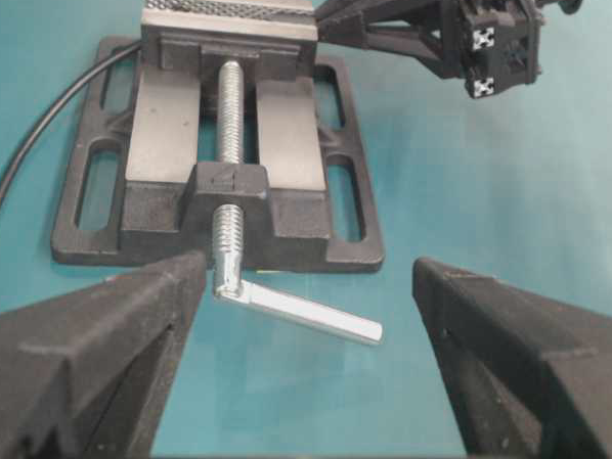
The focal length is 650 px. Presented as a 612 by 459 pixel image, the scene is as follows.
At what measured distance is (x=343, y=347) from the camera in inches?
12.51

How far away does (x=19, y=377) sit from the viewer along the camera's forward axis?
0.288ft

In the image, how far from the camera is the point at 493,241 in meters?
0.381

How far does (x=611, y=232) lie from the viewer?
1.320 feet

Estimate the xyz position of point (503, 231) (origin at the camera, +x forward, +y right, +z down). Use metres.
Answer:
(0.388, 0.117, 0.001)

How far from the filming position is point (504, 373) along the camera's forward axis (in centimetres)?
11.4

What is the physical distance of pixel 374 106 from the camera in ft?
1.475

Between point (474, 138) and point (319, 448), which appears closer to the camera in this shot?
point (319, 448)

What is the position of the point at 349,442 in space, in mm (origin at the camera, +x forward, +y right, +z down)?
(286, 19, 93)

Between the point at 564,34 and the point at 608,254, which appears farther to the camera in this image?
the point at 564,34

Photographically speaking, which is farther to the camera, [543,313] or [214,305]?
[214,305]

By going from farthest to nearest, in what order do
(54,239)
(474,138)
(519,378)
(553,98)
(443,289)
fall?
(553,98), (474,138), (54,239), (443,289), (519,378)

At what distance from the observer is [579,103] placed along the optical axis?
492 millimetres

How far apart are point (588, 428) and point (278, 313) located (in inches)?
7.61

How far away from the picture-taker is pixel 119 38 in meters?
0.446

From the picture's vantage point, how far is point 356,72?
0.475 meters

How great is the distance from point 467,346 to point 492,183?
30.4 cm

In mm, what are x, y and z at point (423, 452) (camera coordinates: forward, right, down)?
(288, 52, 99)

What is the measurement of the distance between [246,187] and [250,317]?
2.64 inches

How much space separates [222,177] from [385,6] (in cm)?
15.4

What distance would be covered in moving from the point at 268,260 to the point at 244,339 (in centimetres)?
4.3

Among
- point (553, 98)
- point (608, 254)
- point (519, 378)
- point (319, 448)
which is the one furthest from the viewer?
point (553, 98)

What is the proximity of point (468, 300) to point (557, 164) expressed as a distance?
0.344m
